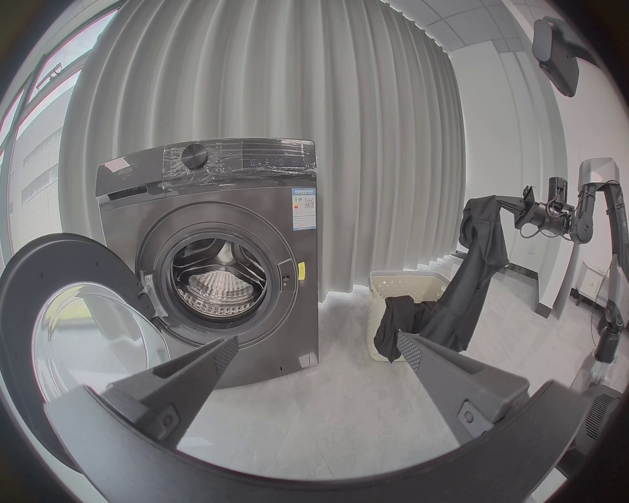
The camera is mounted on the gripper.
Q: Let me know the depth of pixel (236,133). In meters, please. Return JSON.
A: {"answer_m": 0.660}
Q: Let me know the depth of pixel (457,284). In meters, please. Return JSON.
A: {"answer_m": 0.342}
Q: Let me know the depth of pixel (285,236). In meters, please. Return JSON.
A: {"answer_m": 0.442}
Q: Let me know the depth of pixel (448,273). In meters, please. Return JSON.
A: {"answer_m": 1.447}
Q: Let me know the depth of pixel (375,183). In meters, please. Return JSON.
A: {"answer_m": 1.024}
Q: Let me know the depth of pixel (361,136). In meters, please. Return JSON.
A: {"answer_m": 0.899}
